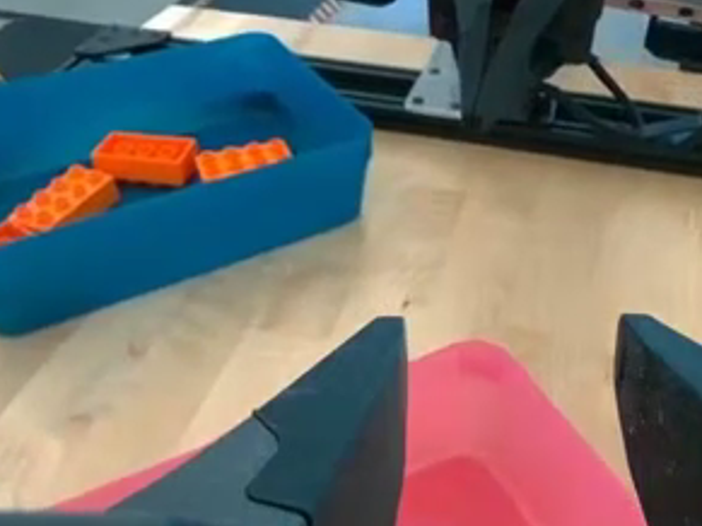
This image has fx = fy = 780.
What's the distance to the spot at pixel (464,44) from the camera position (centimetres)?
30
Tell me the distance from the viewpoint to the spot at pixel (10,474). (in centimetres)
39
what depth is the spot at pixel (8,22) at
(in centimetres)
287
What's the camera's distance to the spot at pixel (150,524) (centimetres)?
4
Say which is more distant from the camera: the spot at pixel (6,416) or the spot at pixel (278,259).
spot at pixel (278,259)
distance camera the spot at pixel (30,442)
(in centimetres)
40
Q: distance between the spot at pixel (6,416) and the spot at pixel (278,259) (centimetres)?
17
